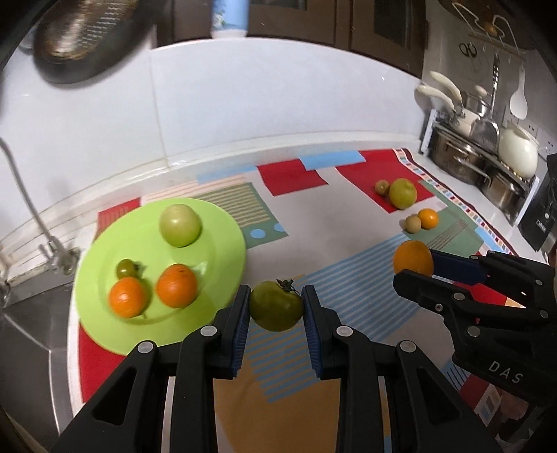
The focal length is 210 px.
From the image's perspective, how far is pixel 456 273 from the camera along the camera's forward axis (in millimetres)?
113

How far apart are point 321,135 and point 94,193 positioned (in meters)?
0.454

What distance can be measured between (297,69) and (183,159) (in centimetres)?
25.7

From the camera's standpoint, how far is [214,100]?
28.0cm

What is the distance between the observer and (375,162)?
0.425 m

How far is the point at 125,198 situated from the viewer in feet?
0.966

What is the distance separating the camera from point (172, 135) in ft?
0.941

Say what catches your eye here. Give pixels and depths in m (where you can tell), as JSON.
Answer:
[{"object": "metal sink", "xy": [31, 314]}, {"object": "small dark green tomato", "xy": [126, 268], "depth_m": 0.184}, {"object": "patchwork tablecloth", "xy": [348, 223], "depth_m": 0.286}, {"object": "pale green round fruit", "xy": [180, 225], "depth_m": 0.222}]

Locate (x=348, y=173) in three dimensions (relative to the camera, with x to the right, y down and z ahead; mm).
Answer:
(143, -125, 390)

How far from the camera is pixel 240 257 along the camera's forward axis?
0.215 m

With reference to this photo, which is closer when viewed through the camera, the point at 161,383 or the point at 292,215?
the point at 161,383

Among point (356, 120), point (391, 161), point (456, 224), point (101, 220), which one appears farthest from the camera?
point (391, 161)

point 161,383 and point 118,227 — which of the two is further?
point 118,227

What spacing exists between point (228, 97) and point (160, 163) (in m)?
0.156

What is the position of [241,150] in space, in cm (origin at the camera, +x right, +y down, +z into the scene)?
(-6.1, -15.4, 35.7)

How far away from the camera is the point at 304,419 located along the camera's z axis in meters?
0.120

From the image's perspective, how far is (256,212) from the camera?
297mm

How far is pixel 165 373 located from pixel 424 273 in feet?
0.514
